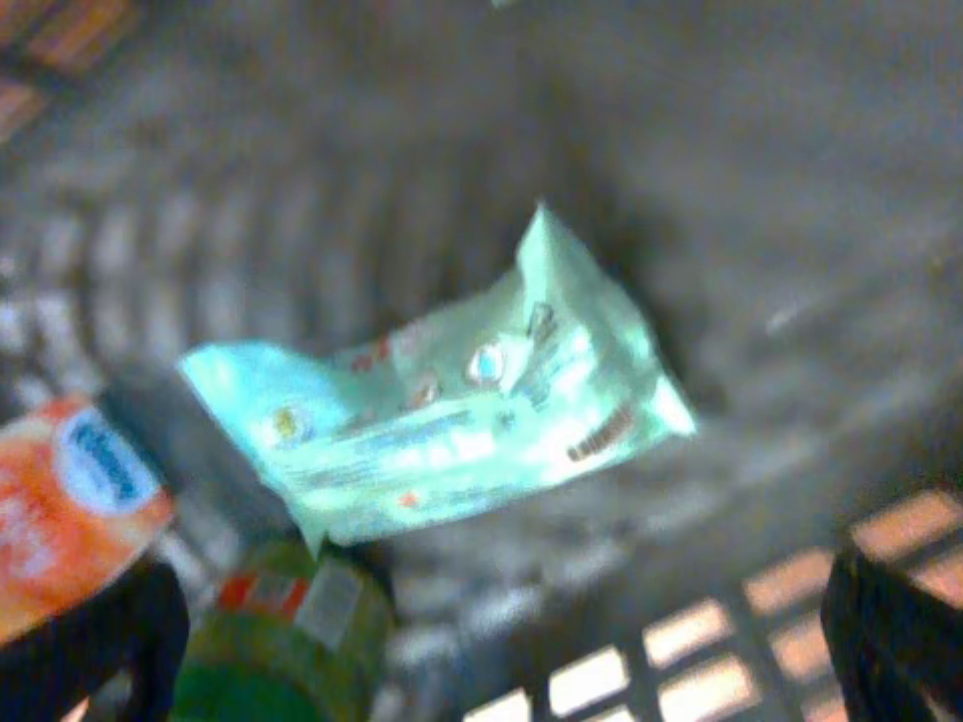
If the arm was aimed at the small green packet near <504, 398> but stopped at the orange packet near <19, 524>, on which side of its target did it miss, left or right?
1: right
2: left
2: left
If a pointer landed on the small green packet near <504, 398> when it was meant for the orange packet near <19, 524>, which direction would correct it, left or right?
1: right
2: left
2: left
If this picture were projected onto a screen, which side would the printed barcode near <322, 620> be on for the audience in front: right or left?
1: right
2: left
2: left
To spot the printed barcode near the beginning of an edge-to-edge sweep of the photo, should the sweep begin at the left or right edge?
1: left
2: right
1: left
